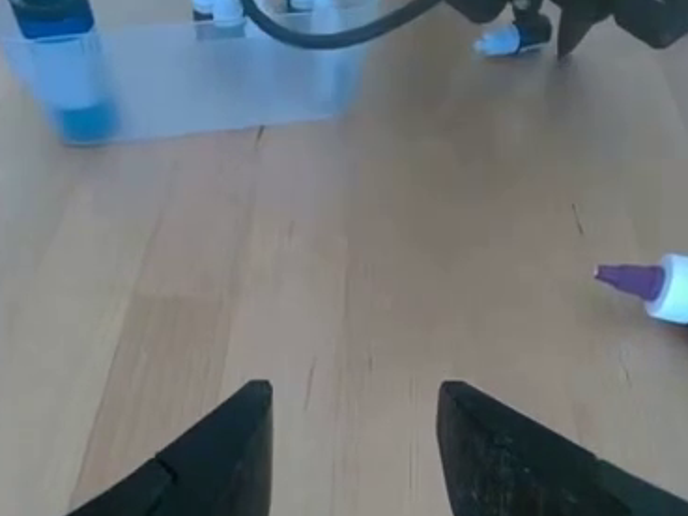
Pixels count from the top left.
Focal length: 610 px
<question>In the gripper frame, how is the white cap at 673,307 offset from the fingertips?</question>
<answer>It's 14.1 cm right, 2.8 cm down and 13.3 cm forward.</answer>
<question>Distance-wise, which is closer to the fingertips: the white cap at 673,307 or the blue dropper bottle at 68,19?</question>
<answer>The white cap is the closer one.</answer>
